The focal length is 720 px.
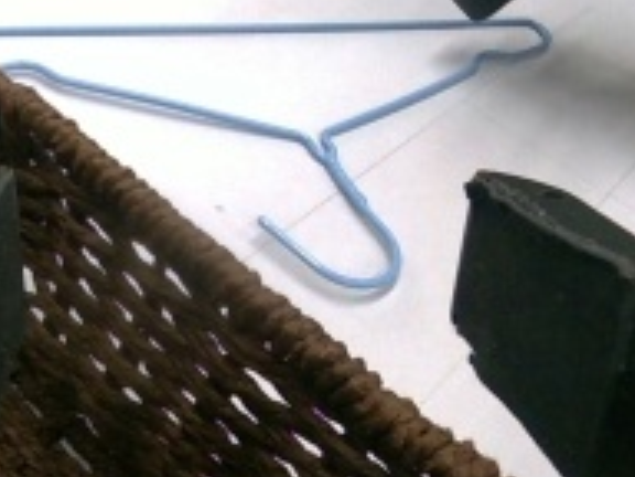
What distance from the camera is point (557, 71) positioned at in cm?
48.2

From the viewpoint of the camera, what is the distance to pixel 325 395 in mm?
138

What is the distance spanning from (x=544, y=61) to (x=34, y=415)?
388mm

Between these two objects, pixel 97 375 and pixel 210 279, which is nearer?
pixel 210 279

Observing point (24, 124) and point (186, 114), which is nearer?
point (24, 124)

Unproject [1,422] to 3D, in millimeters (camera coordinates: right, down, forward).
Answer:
(-105, 61, 223)

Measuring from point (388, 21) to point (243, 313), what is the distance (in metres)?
0.366

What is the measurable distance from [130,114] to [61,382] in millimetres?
176

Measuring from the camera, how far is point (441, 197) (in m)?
0.369

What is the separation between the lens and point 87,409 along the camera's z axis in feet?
0.675

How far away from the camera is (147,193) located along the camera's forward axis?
0.518ft

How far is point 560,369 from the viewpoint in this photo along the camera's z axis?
0.096 meters

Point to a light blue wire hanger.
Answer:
(322, 144)

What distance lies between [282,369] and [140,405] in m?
0.059

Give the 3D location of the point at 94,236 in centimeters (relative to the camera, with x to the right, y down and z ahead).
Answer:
(-5.5, -0.1, 17.1)

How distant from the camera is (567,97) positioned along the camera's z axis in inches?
18.21

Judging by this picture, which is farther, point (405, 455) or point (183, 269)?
point (183, 269)

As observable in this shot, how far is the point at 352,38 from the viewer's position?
1.477 feet

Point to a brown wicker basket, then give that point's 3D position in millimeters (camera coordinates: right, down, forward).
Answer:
(157,269), at (-37, 7, 159)
